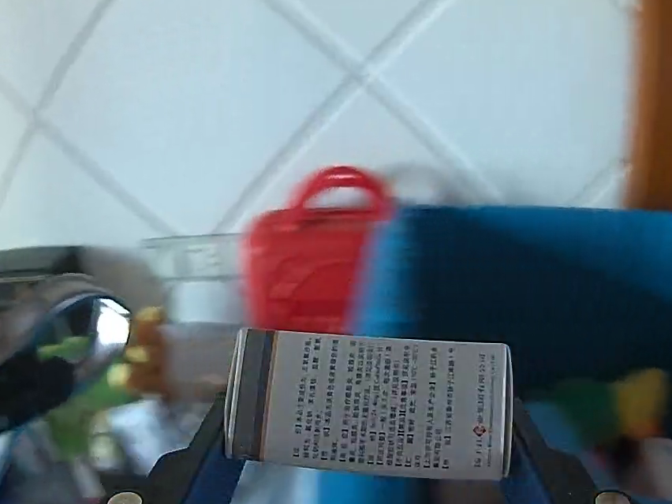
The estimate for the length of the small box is 0.06 meters.
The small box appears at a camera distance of 0.09 meters.
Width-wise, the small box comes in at 0.03 meters.
